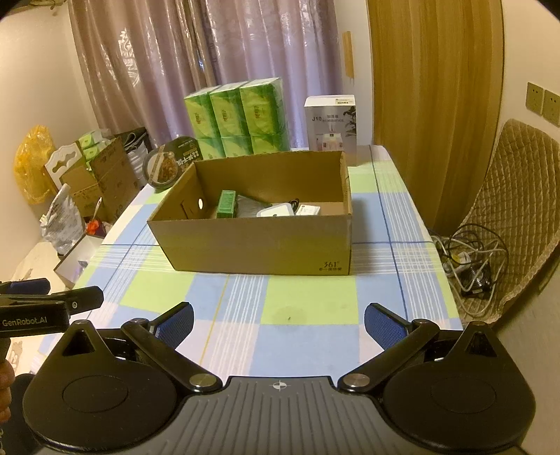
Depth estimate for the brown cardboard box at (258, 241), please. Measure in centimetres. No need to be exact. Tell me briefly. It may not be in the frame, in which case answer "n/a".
I'd estimate 40 cm.
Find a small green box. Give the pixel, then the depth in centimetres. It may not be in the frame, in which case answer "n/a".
(226, 204), 50 cm
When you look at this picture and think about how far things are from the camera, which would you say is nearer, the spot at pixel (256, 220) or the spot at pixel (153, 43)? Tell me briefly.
The spot at pixel (256, 220).
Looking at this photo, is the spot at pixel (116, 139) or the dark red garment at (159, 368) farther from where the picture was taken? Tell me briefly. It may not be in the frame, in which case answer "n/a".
n/a
